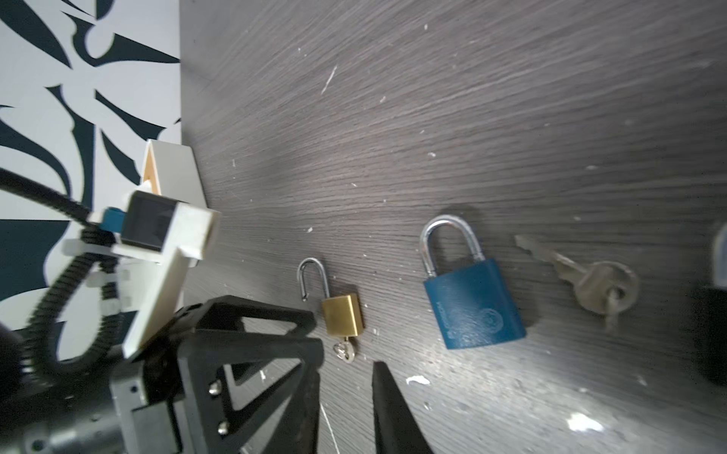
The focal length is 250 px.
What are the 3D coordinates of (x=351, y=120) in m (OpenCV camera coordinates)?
(0.003, -0.077, 0.190)

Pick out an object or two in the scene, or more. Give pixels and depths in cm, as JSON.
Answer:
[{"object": "loose key", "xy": [582, 282], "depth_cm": 10.3}, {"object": "blue padlock", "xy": [472, 303], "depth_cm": 12.0}]

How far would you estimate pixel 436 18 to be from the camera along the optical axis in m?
0.14

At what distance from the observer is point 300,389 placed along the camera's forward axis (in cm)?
7.5

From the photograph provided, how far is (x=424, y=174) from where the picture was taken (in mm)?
151

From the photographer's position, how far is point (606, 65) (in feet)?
0.33

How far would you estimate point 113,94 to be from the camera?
0.48 metres

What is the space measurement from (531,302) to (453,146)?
3.21 inches

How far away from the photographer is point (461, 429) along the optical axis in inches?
5.43

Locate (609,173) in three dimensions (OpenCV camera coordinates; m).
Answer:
(0.102, -0.021, 0.099)

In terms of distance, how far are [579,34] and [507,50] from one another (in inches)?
1.01

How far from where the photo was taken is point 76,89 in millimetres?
446

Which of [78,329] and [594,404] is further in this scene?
[78,329]

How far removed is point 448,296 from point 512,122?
8.4 centimetres

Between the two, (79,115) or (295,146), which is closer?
(295,146)

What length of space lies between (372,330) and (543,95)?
0.15 meters

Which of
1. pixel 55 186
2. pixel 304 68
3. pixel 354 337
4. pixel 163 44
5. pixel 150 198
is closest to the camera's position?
pixel 150 198

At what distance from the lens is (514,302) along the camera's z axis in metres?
0.12
